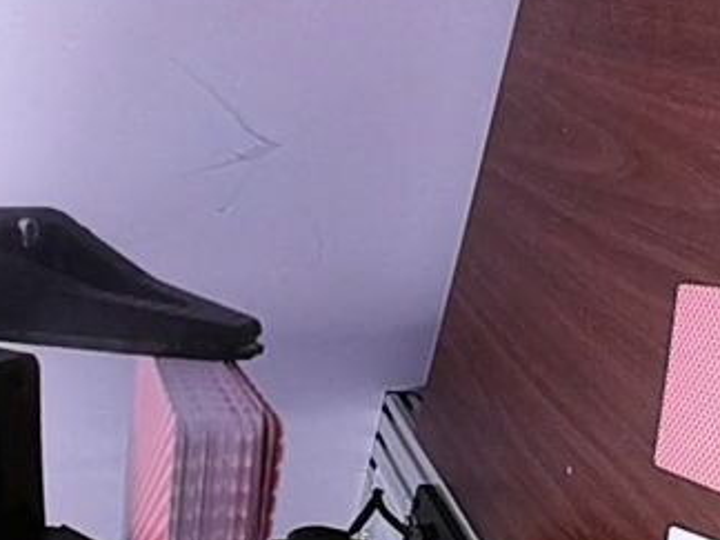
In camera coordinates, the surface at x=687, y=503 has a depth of 31 cm.
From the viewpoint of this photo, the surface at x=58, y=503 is 63 cm away.
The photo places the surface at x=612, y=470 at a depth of 37 cm.
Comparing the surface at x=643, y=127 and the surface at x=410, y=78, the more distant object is the surface at x=410, y=78.
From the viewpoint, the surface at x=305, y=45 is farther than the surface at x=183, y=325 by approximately 41 cm.
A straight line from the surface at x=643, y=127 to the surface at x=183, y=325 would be 31 cm long.
